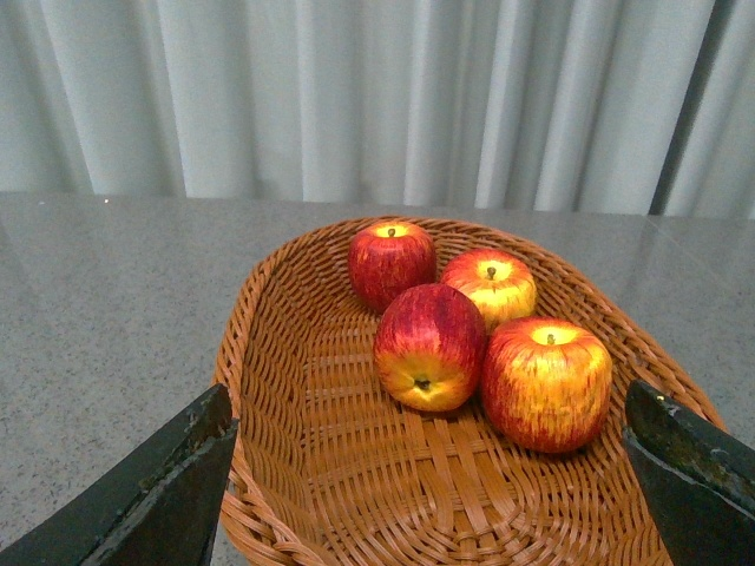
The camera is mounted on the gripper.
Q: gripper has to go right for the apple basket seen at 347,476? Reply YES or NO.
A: NO
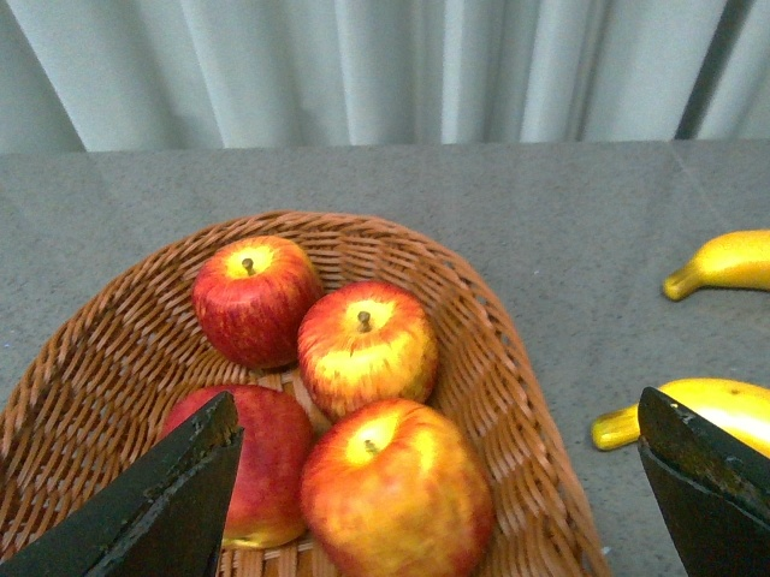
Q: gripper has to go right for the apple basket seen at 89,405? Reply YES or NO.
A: NO
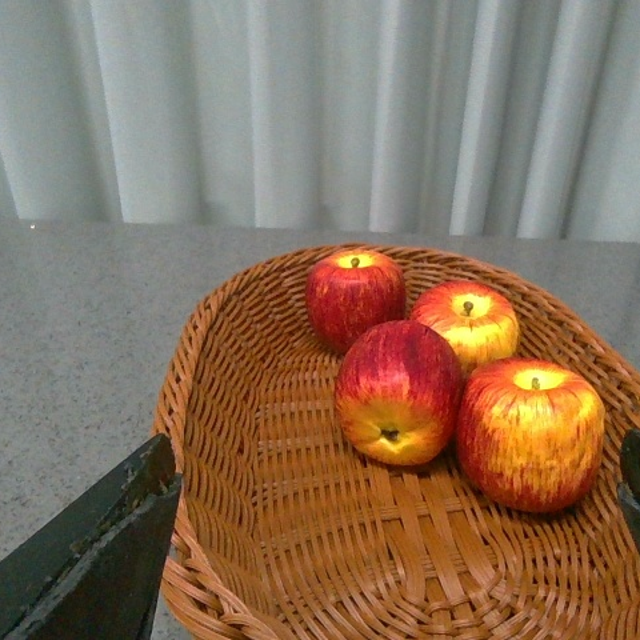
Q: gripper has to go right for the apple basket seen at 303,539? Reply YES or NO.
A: NO
